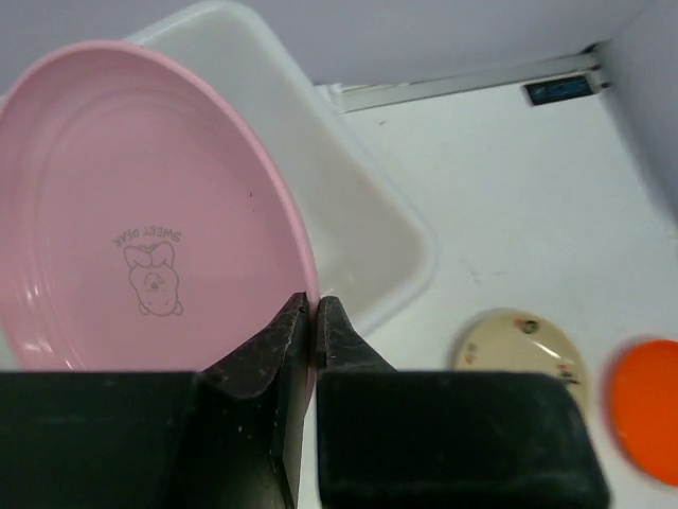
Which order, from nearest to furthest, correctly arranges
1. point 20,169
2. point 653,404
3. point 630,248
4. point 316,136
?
point 20,169, point 316,136, point 653,404, point 630,248

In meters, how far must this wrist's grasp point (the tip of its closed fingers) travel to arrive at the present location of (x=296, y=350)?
0.050

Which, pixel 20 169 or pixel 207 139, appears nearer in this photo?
pixel 207 139

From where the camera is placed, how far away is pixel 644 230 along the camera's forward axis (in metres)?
0.516

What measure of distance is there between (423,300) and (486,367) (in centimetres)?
9.6

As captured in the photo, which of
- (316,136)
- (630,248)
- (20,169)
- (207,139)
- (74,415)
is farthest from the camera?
(630,248)

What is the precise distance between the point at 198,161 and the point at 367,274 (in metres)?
0.266

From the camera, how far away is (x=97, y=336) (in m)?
0.210

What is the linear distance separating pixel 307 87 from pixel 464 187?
238mm

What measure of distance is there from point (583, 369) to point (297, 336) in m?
0.453

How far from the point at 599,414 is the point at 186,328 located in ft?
1.500

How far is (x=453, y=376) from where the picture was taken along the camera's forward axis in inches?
1.35

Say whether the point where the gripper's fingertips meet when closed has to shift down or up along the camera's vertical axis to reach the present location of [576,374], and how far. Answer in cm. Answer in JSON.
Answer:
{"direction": "down", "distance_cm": 10.9}

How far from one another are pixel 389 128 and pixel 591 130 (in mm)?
279

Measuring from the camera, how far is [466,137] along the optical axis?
0.513m

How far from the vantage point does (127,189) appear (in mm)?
197

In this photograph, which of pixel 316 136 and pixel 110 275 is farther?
pixel 316 136

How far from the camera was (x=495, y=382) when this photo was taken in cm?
3.4

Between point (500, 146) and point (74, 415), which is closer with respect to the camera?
point (74, 415)

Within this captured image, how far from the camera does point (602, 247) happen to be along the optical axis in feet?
1.641

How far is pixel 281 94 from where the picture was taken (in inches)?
14.58

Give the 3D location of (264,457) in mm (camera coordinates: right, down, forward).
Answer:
(-10, 29, 61)

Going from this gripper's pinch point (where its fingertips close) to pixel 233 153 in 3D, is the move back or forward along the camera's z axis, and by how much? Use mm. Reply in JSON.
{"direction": "forward", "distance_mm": 20}

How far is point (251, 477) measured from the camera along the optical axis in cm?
6.2

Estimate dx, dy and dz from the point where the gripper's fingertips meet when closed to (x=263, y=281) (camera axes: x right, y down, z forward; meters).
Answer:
(-0.023, -0.007, 0.027)

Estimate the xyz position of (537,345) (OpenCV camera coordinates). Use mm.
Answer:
(225, 94, 451)

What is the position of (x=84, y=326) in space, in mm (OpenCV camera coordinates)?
(-127, 35, 211)
